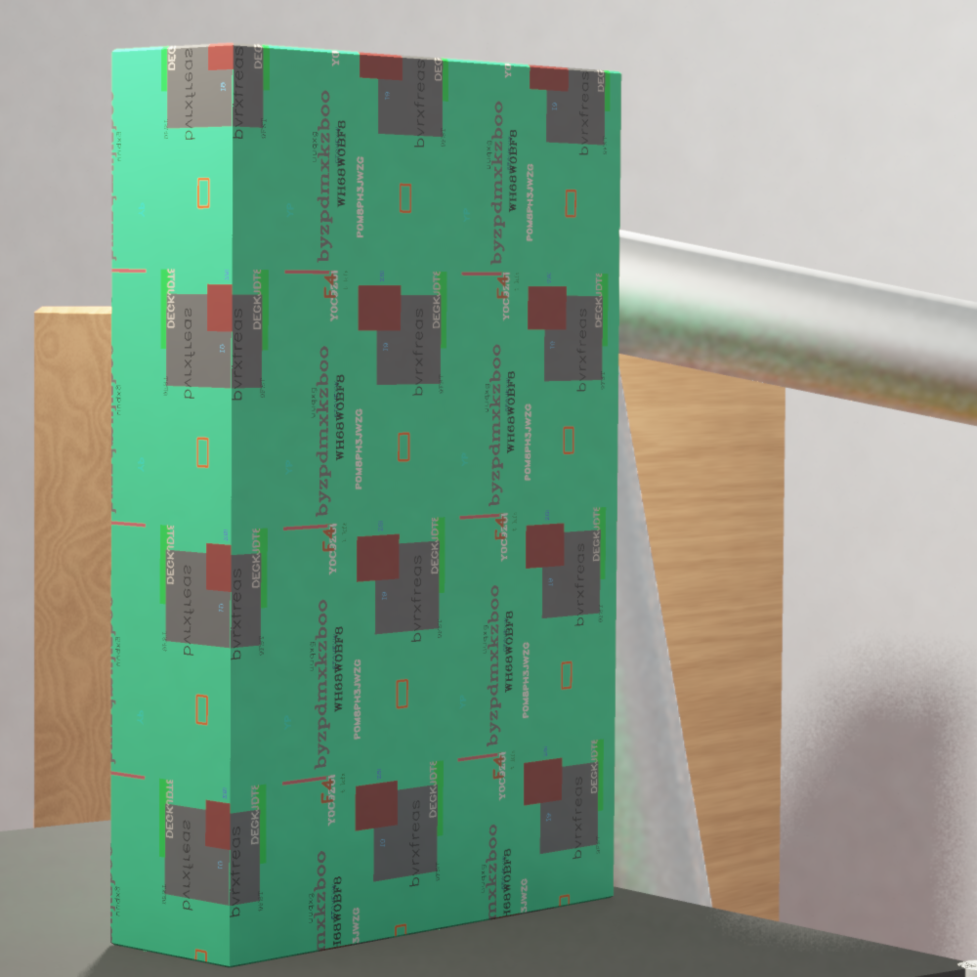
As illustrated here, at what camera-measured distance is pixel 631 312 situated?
146.0cm

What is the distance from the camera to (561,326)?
124.9 cm

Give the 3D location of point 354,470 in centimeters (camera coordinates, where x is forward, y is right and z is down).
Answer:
(117.8, -4.4, -0.6)

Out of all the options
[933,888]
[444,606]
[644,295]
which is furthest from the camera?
[933,888]

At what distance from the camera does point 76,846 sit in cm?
139.1

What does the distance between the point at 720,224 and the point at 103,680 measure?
1.705m

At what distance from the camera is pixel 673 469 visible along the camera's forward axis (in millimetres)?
2975

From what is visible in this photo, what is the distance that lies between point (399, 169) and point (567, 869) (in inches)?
10.20

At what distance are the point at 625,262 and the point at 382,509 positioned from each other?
304 mm

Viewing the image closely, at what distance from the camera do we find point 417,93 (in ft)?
3.909

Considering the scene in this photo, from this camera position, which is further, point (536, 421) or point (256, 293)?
point (536, 421)

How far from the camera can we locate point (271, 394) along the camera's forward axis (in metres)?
1.148

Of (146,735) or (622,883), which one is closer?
(146,735)

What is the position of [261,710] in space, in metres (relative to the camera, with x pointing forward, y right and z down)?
(1.152, -0.073, 0.072)

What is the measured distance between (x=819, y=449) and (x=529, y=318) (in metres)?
2.765

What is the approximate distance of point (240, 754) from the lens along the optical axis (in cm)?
114.6

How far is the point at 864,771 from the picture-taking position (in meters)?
3.961
